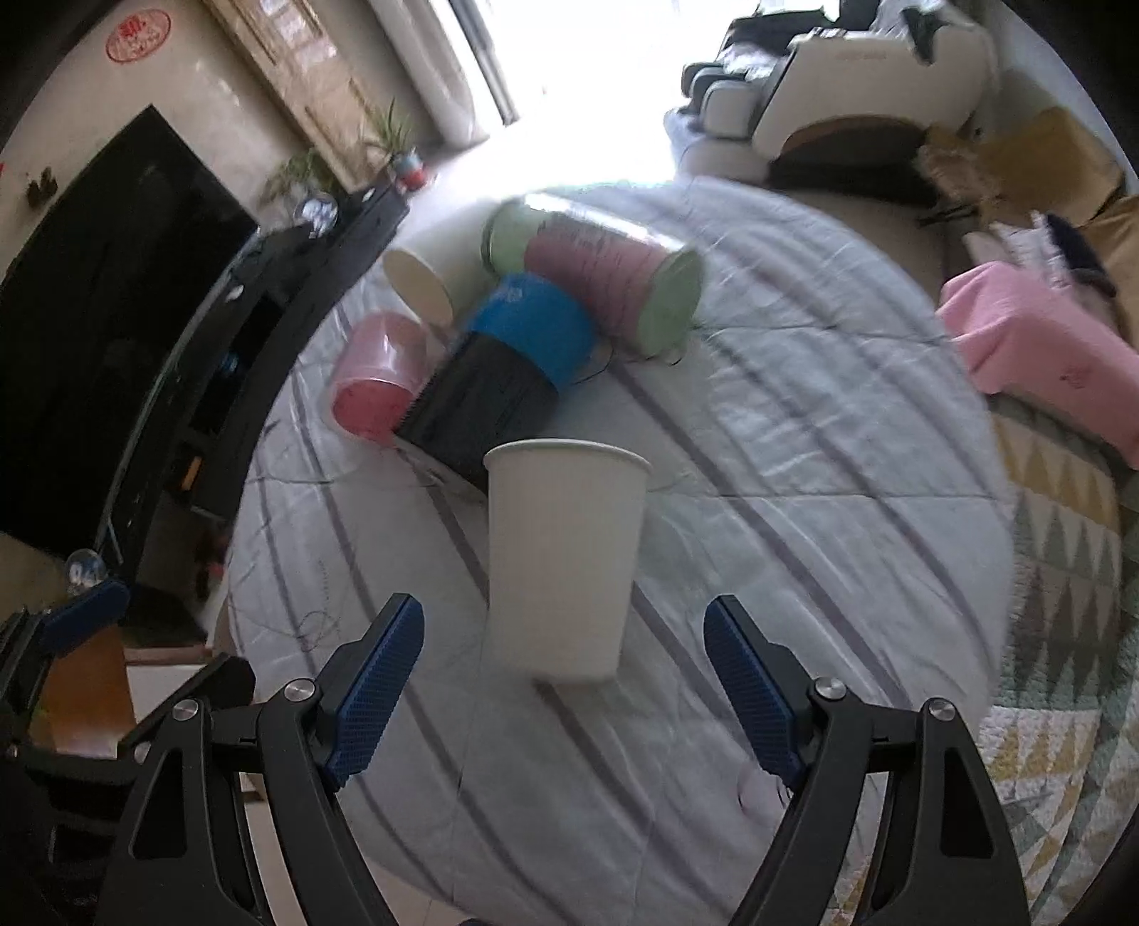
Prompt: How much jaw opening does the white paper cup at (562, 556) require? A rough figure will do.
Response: 0.06 meters

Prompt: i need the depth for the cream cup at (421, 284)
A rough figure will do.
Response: 0.26 meters

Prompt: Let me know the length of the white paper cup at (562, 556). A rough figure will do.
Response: 0.09 meters

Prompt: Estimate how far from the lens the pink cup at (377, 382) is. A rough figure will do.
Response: 0.22 meters

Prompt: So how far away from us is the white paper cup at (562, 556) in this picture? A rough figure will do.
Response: 0.16 meters

